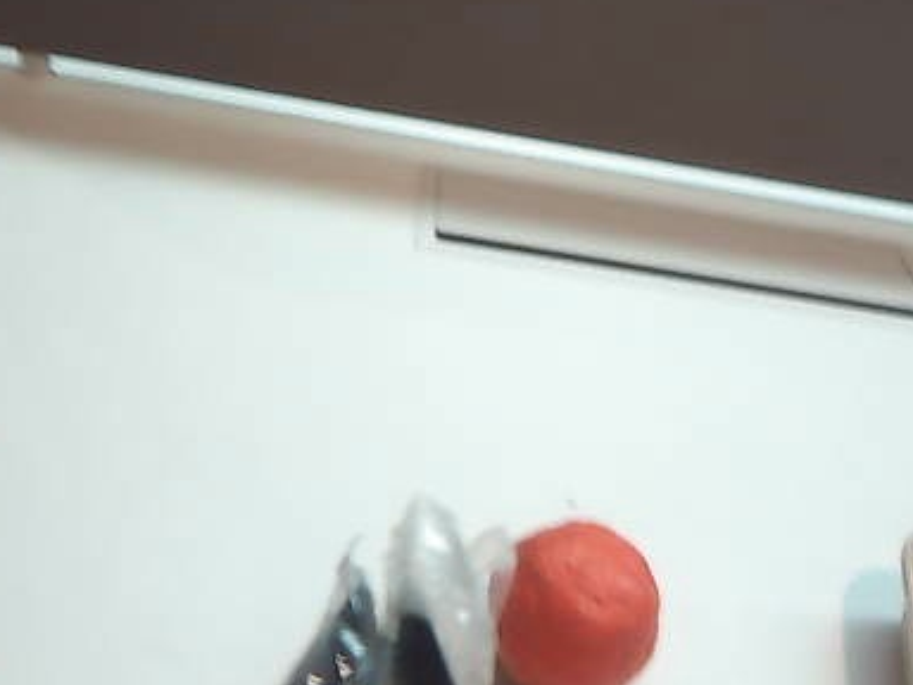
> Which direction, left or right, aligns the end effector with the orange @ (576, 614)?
right
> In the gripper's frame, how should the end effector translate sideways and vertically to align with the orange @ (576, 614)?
right by 4.4 centimeters, down by 27.5 centimeters
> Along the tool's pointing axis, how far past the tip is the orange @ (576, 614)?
23.3 centimeters
